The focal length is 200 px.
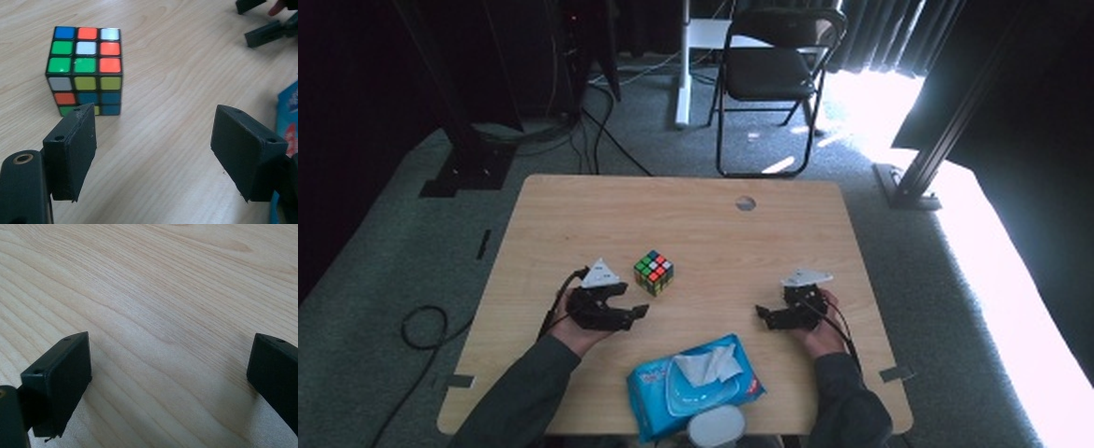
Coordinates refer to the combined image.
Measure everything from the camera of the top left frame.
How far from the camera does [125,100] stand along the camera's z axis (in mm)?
205

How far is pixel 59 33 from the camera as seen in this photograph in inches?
6.31

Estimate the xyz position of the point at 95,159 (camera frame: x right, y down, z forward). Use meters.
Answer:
(-0.045, 0.040, 0.168)

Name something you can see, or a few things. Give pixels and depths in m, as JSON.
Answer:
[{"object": "cube", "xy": [85, 70], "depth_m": 0.144}]

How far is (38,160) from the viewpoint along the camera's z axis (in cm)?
6.4

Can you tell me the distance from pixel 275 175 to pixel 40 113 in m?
0.18

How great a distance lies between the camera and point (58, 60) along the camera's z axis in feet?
0.47

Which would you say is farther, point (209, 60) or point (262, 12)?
point (262, 12)

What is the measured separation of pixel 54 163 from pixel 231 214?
0.494 ft

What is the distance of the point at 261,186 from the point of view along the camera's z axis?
0.07 metres

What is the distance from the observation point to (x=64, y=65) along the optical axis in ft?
0.47

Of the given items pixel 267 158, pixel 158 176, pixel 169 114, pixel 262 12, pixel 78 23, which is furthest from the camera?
pixel 262 12

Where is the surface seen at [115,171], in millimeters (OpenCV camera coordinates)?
(-28, 49, 165)

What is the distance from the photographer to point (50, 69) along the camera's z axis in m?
0.14

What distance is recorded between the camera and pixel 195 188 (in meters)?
0.17

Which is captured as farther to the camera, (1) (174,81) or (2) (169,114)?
(1) (174,81)

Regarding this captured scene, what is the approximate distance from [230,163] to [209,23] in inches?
10.62

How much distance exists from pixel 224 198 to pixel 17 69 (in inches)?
9.21
